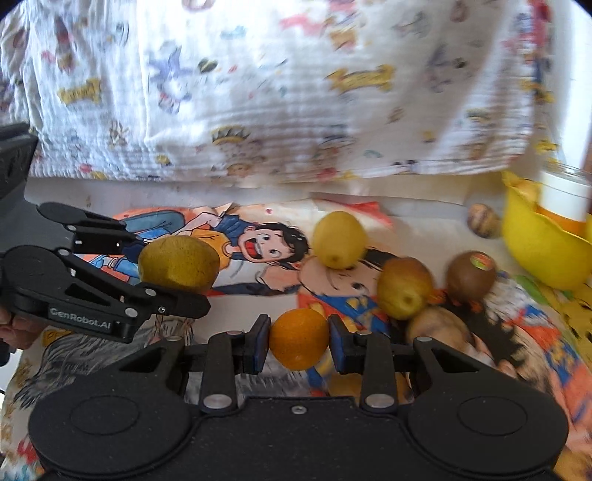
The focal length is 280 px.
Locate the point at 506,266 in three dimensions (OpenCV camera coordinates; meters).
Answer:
(0.282, 0.014, 0.300)

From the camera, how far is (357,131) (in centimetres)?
25.9

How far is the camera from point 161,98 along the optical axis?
21.0 cm

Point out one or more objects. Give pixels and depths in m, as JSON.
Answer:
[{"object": "small orange", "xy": [299, 339], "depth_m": 0.127}]

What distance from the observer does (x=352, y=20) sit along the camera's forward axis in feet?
0.587

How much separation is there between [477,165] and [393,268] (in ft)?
0.788

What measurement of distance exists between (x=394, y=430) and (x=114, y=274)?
0.282m

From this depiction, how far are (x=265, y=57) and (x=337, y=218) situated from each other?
16.9 centimetres

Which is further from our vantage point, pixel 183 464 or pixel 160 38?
pixel 160 38

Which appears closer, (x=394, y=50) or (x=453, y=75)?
(x=394, y=50)

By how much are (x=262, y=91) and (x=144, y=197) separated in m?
0.217

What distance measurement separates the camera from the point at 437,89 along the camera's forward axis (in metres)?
0.259

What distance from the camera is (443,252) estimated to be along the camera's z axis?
0.319 metres

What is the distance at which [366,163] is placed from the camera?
1.004ft

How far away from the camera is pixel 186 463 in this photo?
0.035 m

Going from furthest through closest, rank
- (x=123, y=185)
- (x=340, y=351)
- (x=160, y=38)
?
(x=123, y=185) → (x=160, y=38) → (x=340, y=351)

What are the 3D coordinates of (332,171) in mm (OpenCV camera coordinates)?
(38, -96, 304)

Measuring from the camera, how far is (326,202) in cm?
35.3
